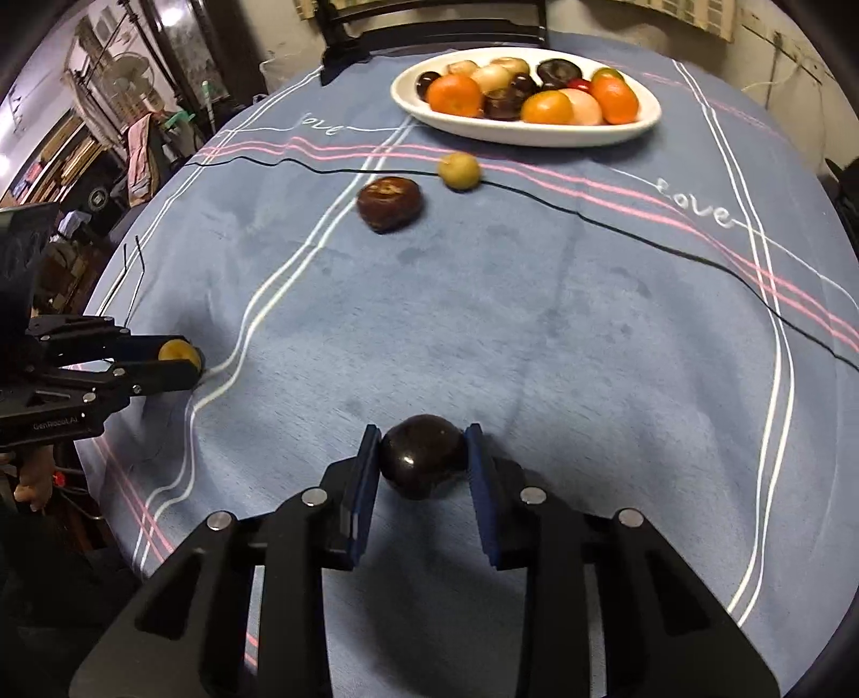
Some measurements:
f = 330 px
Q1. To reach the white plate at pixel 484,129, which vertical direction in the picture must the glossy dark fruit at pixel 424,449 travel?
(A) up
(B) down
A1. (A) up

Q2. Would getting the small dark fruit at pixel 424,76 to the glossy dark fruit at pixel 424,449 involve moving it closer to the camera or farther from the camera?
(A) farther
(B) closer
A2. (B) closer

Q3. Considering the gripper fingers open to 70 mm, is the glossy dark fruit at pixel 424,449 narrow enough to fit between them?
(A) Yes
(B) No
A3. (A) Yes

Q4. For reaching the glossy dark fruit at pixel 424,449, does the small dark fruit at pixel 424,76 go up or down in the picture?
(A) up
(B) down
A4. (B) down

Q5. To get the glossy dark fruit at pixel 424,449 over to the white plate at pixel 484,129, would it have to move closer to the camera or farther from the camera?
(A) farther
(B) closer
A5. (A) farther

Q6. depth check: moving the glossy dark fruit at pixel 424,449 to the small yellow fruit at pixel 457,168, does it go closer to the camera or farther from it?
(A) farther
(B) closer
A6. (A) farther

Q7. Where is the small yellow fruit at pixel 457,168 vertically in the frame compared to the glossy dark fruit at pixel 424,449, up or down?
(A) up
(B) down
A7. (A) up

